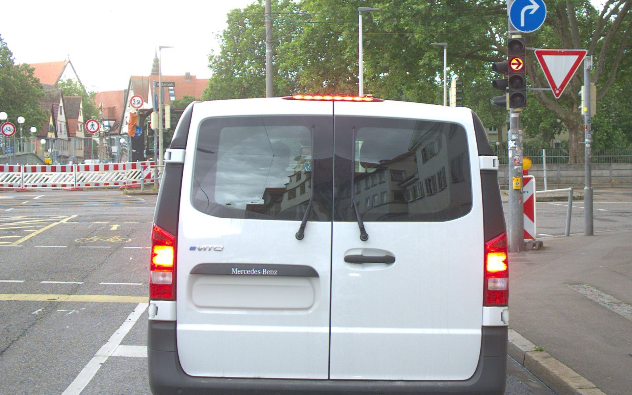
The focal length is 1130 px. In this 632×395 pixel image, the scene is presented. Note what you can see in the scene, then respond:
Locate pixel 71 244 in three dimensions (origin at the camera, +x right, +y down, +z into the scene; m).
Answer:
(-3.95, 0.83, 18.39)

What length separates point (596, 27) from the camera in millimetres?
52717

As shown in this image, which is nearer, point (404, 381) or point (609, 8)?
point (404, 381)

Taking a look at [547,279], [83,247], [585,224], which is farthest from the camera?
[585,224]

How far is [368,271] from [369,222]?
0.77 ft

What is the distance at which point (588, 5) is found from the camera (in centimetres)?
5149

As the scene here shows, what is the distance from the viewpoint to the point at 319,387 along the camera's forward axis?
17.9 feet

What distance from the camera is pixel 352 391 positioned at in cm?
543

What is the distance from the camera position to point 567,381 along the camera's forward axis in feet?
25.3

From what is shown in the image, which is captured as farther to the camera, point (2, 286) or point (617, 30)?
point (617, 30)

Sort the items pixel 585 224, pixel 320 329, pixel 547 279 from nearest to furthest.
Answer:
pixel 320 329
pixel 547 279
pixel 585 224

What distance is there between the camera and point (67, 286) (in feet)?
43.4

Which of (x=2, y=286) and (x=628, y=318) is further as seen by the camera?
(x=2, y=286)

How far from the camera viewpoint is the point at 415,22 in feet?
136

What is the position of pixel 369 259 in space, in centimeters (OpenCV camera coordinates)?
(27, 31, 543)

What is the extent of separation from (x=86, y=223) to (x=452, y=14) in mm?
21793

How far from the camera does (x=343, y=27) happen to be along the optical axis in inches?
1950

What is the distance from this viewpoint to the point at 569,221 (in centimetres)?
2523

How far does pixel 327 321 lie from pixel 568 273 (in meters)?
9.86

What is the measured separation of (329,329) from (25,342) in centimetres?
466

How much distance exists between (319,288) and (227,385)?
0.64 meters

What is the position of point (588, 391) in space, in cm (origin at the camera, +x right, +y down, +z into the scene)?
(179, 128, 734)

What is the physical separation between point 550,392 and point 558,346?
126 centimetres
